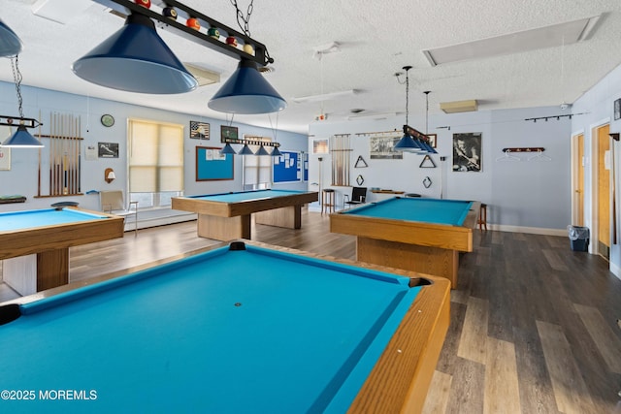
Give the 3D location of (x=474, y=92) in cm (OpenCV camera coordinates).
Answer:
(282, -196, 537)

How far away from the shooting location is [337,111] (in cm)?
731

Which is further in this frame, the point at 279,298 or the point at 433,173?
the point at 433,173

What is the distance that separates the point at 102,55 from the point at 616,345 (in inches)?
142

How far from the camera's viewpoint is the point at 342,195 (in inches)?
355

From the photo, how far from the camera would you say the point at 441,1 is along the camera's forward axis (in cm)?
250

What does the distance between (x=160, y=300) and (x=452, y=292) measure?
3092 millimetres

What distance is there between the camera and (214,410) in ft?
2.37

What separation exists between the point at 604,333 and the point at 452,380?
1.57m

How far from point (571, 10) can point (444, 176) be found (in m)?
5.02

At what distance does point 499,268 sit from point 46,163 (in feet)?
24.5

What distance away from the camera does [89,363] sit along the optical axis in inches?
35.0

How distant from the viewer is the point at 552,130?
20.6ft

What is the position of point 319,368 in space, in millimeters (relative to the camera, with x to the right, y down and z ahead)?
(26, 451, 873)

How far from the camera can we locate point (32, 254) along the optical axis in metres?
2.92

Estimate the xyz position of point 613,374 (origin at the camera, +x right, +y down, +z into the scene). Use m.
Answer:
(1.97, 1.09, 2.04)

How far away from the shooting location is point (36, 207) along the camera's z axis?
5461 millimetres

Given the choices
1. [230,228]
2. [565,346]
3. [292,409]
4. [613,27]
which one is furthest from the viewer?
[230,228]

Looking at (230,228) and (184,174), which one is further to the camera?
(184,174)

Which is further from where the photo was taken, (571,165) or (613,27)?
(571,165)

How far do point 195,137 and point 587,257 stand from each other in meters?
8.17

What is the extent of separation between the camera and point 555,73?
4266 mm

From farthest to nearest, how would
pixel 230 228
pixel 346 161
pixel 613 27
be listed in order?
pixel 346 161, pixel 230 228, pixel 613 27
